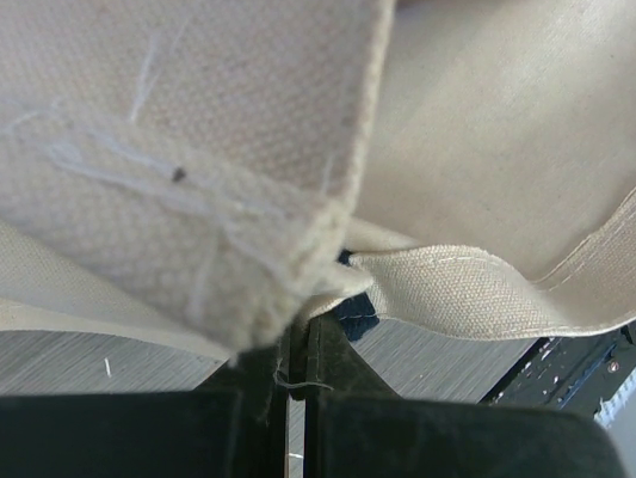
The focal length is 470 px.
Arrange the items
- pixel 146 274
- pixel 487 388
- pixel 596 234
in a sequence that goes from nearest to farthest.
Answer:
pixel 146 274 < pixel 596 234 < pixel 487 388

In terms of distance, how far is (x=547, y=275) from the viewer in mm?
149

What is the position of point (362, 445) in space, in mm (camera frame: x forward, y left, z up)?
(33, -3, -15)

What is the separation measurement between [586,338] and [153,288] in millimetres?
436

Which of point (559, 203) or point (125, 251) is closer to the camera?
point (125, 251)

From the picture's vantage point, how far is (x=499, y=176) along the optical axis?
0.163 metres

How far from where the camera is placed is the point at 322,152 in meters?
0.106

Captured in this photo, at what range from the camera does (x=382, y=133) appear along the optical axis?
17.1 centimetres

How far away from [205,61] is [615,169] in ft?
0.432

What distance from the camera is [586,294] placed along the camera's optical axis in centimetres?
14.1

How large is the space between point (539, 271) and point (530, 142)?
0.148 feet

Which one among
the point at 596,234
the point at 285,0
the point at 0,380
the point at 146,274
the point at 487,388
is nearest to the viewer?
the point at 146,274

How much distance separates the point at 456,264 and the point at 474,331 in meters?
0.019

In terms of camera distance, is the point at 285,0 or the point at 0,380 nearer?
the point at 285,0

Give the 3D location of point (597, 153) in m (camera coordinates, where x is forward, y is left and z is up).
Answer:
(0.157, -0.092, 0.028)

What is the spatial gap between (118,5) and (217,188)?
0.191 ft

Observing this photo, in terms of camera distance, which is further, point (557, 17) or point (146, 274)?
point (557, 17)

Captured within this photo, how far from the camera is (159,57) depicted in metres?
0.111

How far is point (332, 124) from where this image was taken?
0.108m

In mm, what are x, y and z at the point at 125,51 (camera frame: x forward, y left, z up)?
(112, 46, 45)

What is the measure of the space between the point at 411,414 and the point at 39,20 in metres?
0.128

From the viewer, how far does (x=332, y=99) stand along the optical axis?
10.9 cm

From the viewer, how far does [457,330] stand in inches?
5.12
